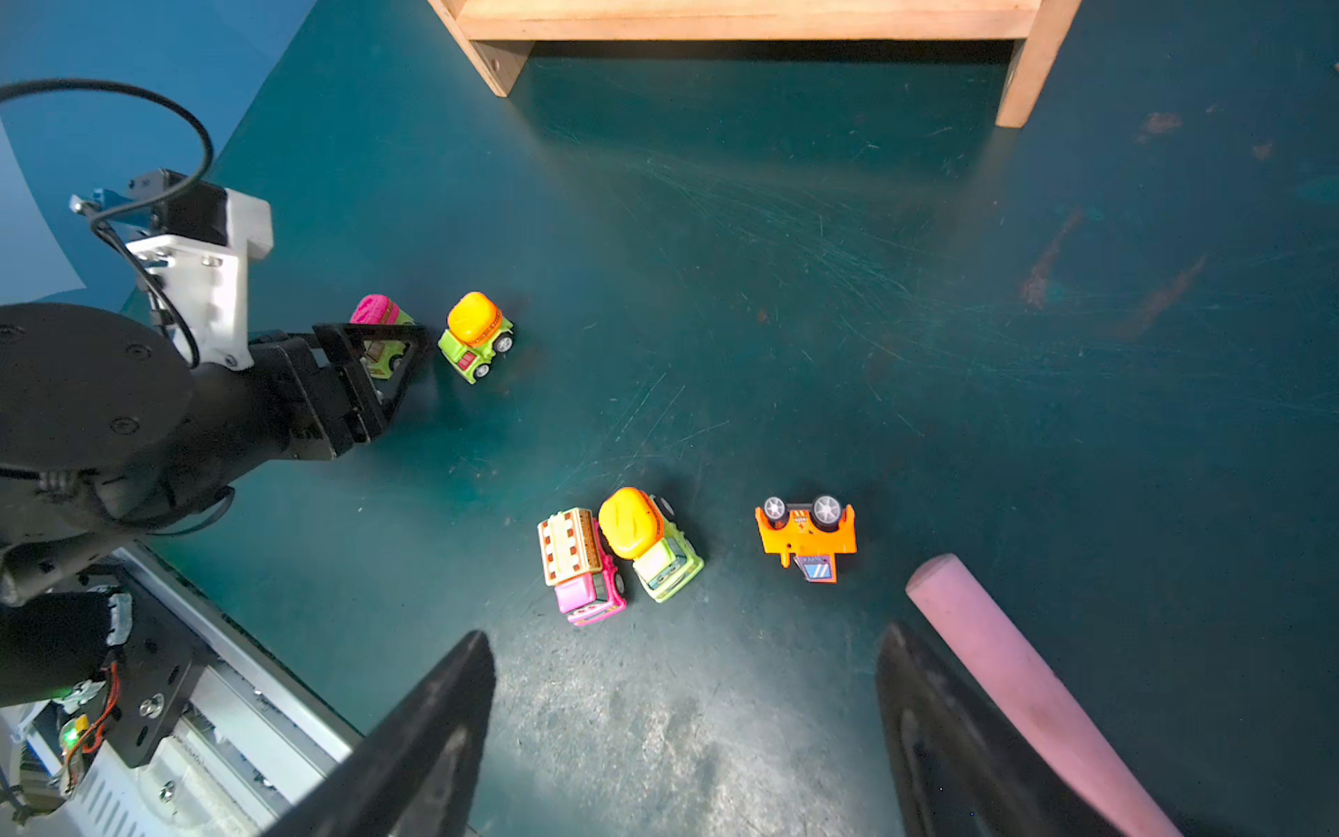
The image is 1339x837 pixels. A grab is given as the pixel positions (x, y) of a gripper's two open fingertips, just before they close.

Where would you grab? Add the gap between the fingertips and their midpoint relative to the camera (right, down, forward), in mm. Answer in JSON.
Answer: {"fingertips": [[802, 481], [810, 608]], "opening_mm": 54, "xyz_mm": [63, 70, 224]}

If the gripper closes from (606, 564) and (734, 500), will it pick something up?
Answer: No

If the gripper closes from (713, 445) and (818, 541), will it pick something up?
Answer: No

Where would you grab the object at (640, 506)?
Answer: [[621, 573], [695, 510]]

